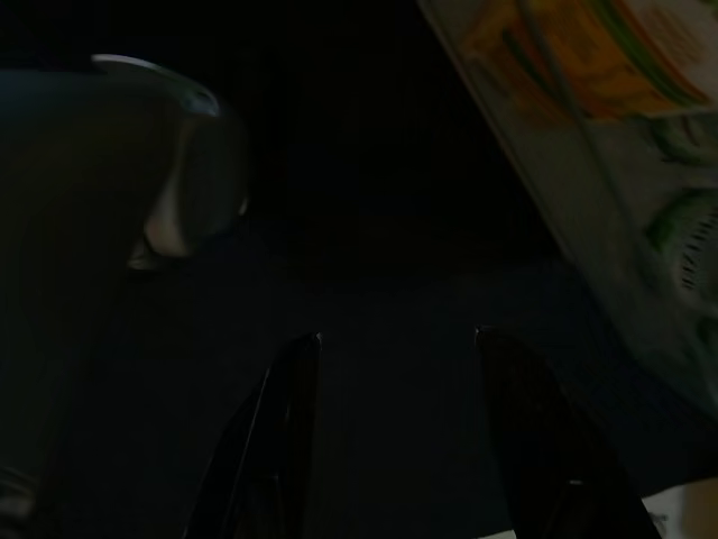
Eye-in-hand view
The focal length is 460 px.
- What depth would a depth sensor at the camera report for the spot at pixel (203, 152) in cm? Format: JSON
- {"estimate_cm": 23.8}
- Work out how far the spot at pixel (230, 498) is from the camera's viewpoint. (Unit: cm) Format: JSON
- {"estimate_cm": 6.3}
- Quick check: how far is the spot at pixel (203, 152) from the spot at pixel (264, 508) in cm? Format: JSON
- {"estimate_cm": 20.8}
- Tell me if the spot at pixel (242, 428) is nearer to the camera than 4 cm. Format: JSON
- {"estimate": false}
